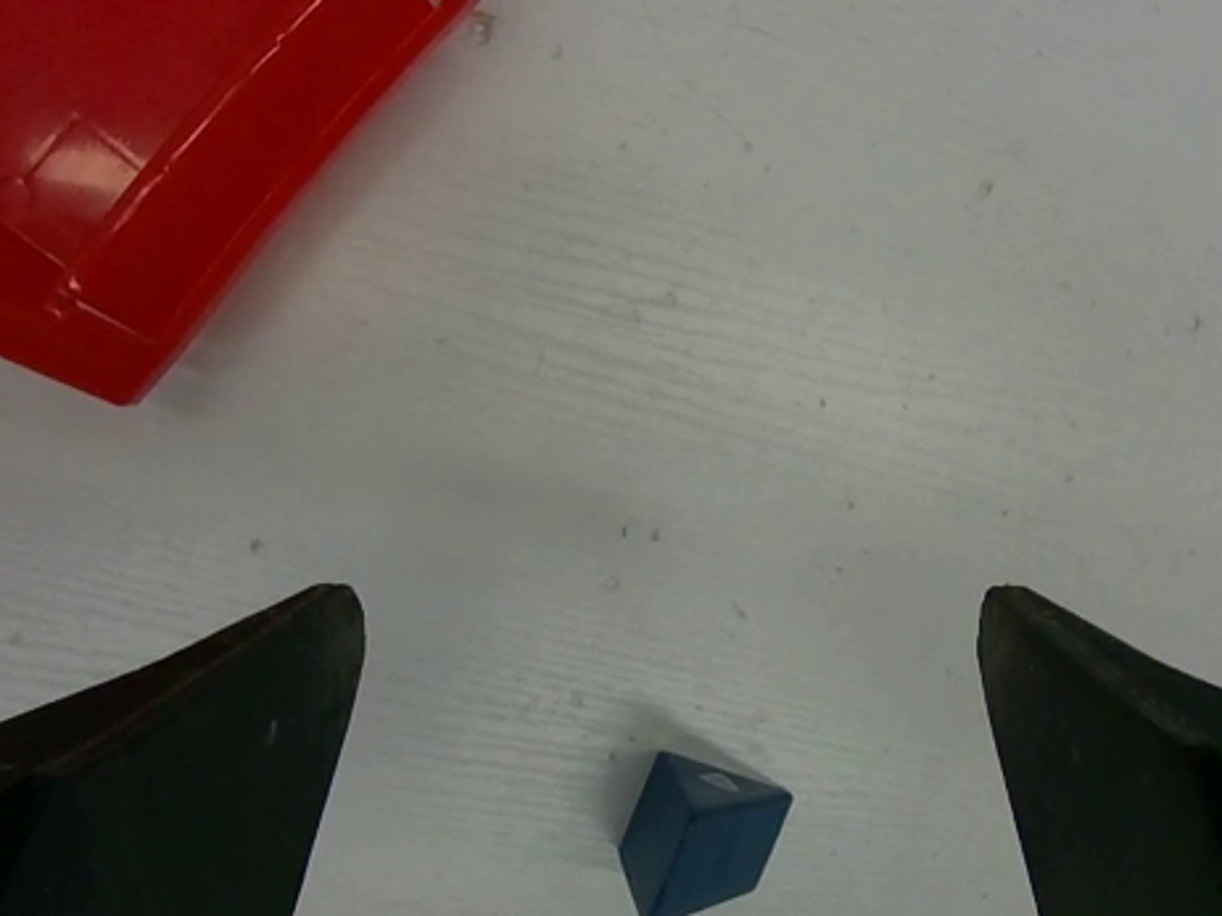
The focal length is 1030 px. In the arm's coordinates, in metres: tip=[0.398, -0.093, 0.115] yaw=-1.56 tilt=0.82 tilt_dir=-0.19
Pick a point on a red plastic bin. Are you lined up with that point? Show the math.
Red plastic bin: at (114, 51)
Spot straight below the gripper: (583, 567)
Offset right in the picture ~ -0.102 m
Offset up in the picture ~ 0.114 m
Picture right, in the arm's axes = (cos(yaw), sin(yaw)) = (cos(-1.56), sin(-1.56)) = (0.011, -1.000)
Picture up, in the arm's axes = (-sin(yaw), cos(yaw)) = (1.000, 0.011)
Move = offset right * picture right + offset up * picture up = -0.102 * (0.011, -1.000) + 0.114 * (1.000, 0.011) = (0.113, 0.103) m
Goal = tip + move = (0.398, -0.093) + (0.113, 0.103) = (0.511, 0.010) m
Distance to move = sqrt(0.113**2 + 0.103**2) = 0.153 m
Lined up (within 0.02 m)? 0.153 >= 0.02, so no
